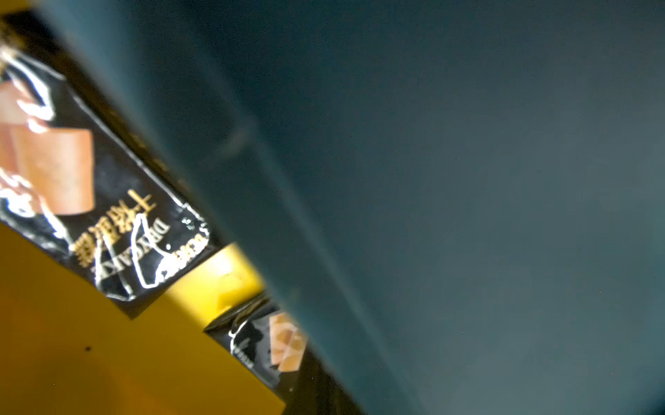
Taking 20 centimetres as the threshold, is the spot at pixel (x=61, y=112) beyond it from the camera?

no

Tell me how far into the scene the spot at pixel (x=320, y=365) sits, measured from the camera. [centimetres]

7.4

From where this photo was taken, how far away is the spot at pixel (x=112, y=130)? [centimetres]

6.8

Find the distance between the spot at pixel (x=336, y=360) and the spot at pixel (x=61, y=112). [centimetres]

10.5

